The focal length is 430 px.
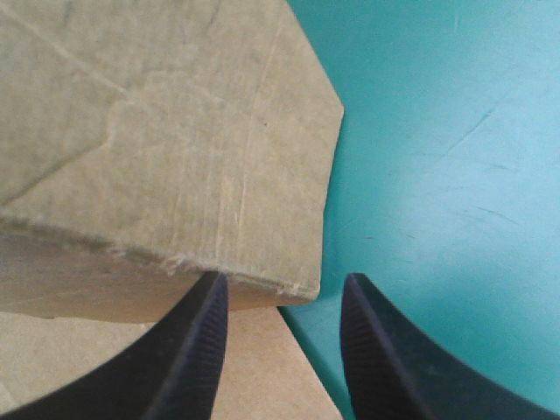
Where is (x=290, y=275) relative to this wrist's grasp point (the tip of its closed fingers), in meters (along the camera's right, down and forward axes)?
(0.003, 0.005, 0.063)

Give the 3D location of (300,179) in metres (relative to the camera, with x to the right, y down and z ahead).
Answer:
(0.010, -0.004, 0.196)

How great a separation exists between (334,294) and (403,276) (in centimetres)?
3.6

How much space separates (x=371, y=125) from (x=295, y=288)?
0.096 metres

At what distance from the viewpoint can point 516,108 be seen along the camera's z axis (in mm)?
201

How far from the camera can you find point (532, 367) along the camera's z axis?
182 millimetres

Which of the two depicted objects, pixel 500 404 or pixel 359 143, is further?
pixel 359 143

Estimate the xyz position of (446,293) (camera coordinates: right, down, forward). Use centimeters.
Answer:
(7.7, 4.8, 20.0)

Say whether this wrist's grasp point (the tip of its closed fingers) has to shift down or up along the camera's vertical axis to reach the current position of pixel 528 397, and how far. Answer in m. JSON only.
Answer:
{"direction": "down", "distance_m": 0.054}

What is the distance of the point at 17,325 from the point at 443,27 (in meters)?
0.332

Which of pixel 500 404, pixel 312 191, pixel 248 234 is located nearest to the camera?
pixel 500 404

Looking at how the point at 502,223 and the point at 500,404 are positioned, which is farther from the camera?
the point at 502,223

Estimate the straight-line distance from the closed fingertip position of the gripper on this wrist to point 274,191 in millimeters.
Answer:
59

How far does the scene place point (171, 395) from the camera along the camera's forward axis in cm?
6.5

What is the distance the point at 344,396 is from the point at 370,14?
0.200 metres

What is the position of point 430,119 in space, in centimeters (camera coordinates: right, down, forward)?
(7.6, -3.5, 21.6)

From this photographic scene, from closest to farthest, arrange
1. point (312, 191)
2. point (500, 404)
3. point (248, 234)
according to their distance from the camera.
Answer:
point (500, 404) < point (248, 234) < point (312, 191)

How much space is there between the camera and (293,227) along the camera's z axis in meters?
0.189

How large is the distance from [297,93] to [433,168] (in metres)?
0.078

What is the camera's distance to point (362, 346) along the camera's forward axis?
9.6 cm

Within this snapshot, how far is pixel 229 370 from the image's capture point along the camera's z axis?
0.235 m

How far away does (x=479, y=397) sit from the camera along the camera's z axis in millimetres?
66

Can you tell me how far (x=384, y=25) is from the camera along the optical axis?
23.6 centimetres

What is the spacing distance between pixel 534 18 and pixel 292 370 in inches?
8.16

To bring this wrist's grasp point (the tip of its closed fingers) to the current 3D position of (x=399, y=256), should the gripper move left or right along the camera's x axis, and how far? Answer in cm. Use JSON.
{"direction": "right", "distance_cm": 5.7}

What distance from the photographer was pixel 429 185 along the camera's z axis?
0.692ft

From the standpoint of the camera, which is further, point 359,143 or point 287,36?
point 359,143
